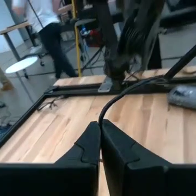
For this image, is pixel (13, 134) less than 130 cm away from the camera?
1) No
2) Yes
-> 2) Yes
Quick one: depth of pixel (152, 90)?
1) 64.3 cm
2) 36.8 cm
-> 1) 64.3 cm
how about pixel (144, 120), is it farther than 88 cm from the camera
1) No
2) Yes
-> 1) No
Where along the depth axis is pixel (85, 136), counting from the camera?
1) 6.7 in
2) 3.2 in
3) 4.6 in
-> 2) 3.2 in
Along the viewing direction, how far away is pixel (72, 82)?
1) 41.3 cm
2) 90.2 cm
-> 2) 90.2 cm
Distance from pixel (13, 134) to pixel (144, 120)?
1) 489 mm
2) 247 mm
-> 1) 489 mm
